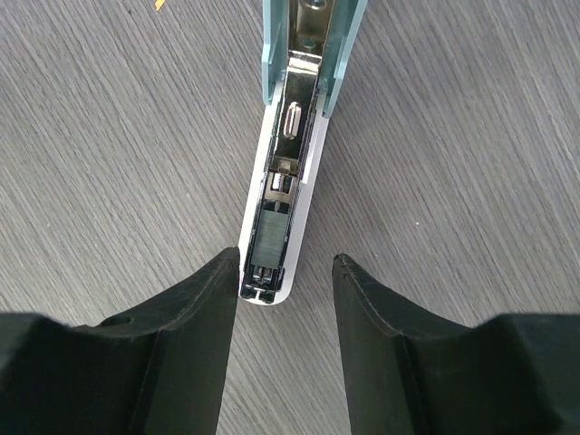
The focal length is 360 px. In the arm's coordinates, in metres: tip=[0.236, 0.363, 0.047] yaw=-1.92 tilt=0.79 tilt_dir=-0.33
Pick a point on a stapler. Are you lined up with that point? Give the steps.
Stapler: pixel (309, 33)
Where the gripper would land if lowered straight down: (285, 257)
Gap right in the image ≈ 0.009 m
Gap up in the image ≈ 0.082 m
Image right, in the arm's axes = (cos(yaw), sin(yaw)) = (cos(-1.92), sin(-1.92)) = (-0.342, -0.940)
Image up, in the arm's axes = (-sin(yaw), cos(yaw)) = (0.940, -0.342)
Move = gap right × image right + gap up × image up = 0.009 × (-0.342, -0.940) + 0.082 × (0.940, -0.342) = (0.074, -0.037) m
Target = tip + move = (0.236, 0.363) + (0.074, -0.037) = (0.310, 0.326) m
Length of the move = √(0.074² + (-0.037)²) = 0.083 m
Lined up (within 0.02 m)? 0.083 ≥ 0.02, so no
